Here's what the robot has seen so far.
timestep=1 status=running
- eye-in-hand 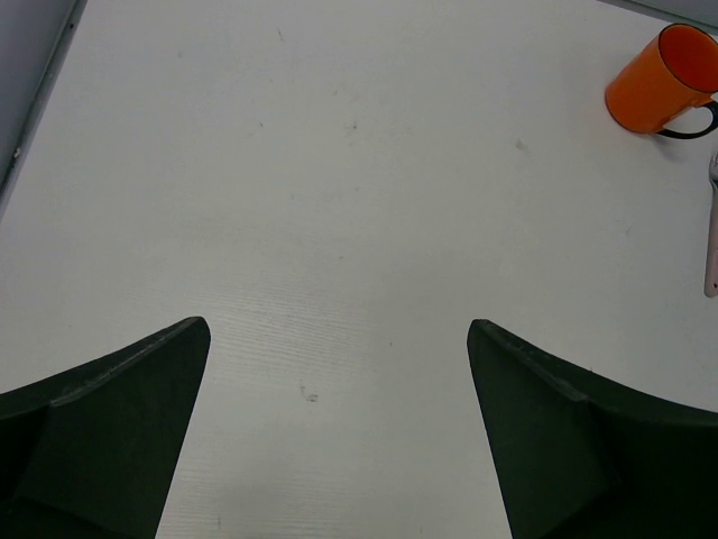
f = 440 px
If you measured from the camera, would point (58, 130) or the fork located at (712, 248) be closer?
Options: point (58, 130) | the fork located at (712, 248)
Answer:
point (58, 130)
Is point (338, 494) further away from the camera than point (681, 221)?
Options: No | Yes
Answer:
No
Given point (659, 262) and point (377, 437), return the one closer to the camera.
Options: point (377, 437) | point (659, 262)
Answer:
point (377, 437)
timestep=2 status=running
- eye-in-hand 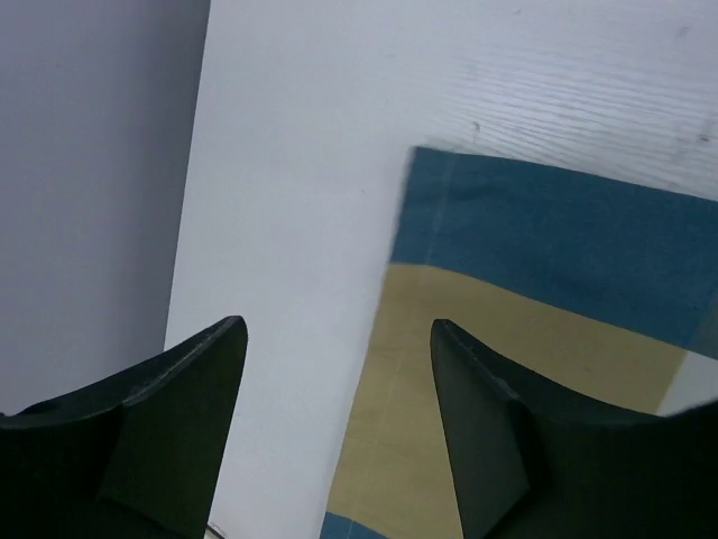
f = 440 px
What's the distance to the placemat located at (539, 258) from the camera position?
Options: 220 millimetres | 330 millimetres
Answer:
220 millimetres
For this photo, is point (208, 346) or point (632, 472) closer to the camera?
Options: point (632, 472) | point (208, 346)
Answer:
point (632, 472)
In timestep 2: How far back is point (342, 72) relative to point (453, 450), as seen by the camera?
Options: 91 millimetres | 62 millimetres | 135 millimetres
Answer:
135 millimetres
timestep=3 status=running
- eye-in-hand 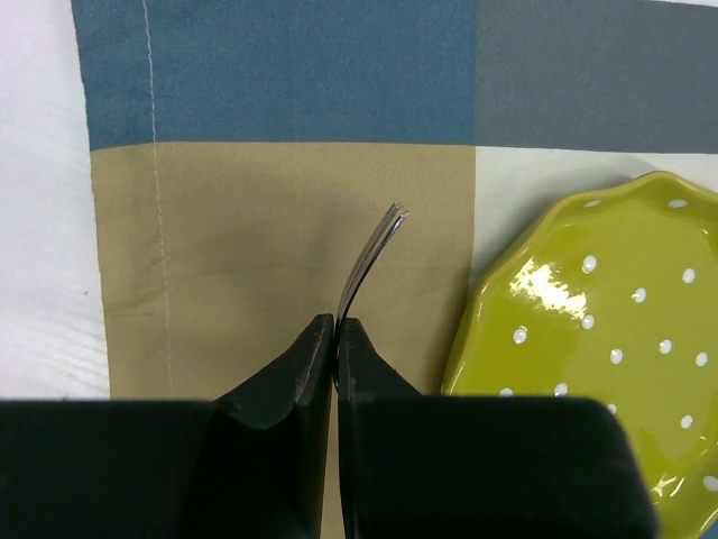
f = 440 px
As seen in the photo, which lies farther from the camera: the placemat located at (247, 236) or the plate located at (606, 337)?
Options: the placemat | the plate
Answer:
the plate
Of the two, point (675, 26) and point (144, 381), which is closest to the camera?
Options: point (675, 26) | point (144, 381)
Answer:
point (144, 381)
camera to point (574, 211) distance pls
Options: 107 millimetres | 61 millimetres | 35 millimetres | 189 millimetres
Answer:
189 millimetres
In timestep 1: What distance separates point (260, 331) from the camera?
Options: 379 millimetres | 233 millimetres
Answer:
379 millimetres
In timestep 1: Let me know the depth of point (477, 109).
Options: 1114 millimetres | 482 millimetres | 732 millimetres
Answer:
482 millimetres
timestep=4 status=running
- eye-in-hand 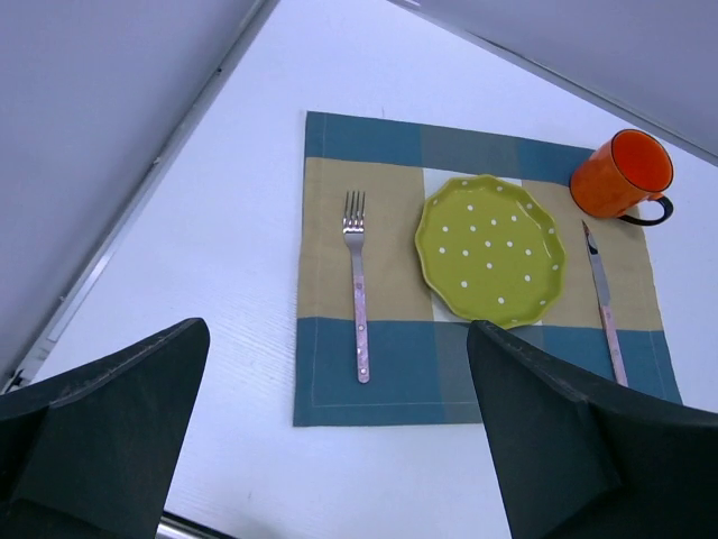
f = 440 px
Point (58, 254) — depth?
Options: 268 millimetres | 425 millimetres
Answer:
425 millimetres
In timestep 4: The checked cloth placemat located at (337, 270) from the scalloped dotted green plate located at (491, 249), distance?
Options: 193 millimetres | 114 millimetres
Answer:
193 millimetres
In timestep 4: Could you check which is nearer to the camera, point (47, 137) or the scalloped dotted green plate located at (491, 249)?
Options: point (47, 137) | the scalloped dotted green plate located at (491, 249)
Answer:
point (47, 137)
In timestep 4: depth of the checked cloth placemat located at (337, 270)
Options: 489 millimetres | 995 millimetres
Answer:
489 millimetres
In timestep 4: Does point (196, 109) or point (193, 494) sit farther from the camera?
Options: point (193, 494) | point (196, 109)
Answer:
point (196, 109)
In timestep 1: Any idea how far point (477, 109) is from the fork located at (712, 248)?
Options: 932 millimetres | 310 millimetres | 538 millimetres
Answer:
310 millimetres
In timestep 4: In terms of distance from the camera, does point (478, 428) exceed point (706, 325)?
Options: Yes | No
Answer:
No
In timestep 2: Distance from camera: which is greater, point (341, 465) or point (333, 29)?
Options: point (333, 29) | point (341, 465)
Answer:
point (341, 465)
